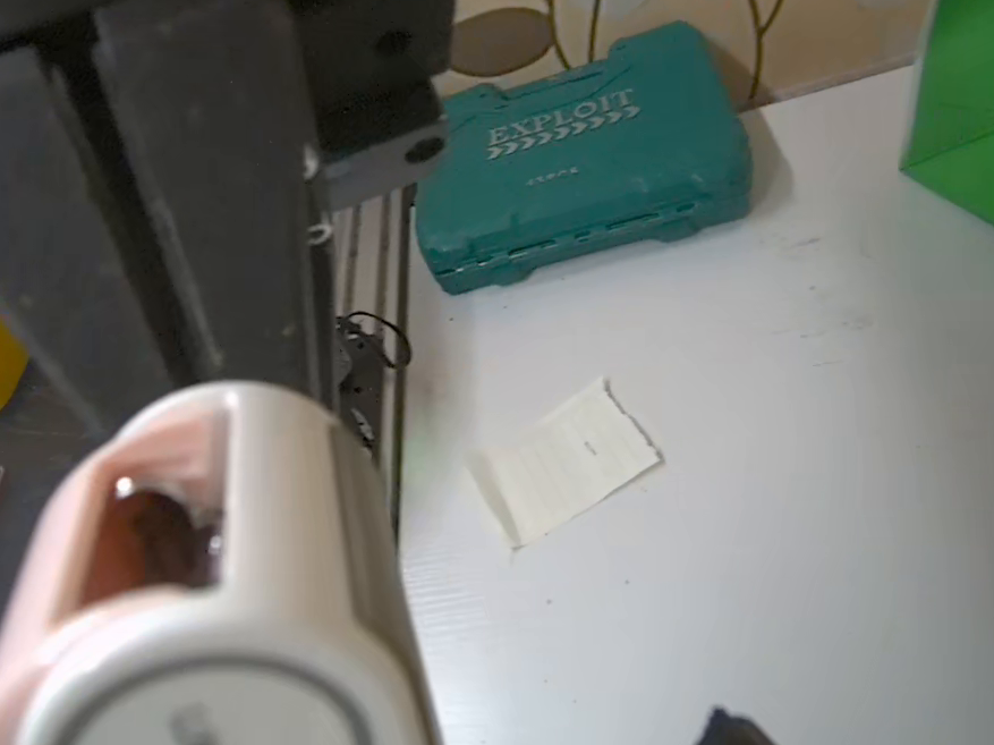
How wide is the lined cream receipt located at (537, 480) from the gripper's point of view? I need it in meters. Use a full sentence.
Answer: The lined cream receipt located at (537, 480) measures 0.06 m across.
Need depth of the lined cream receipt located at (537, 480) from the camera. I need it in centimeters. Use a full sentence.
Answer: Along the camera's viewing axis, the lined cream receipt located at (537, 480) is 48 cm out.
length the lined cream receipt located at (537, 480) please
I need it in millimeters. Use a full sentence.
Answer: End to end, the lined cream receipt located at (537, 480) spans about 103 mm.
